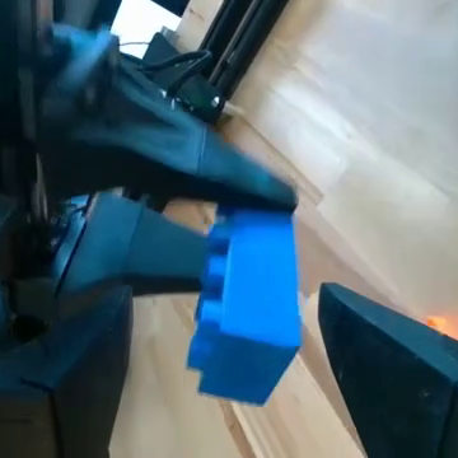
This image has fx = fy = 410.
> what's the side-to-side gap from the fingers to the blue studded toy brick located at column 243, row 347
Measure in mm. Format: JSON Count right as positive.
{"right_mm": 2}
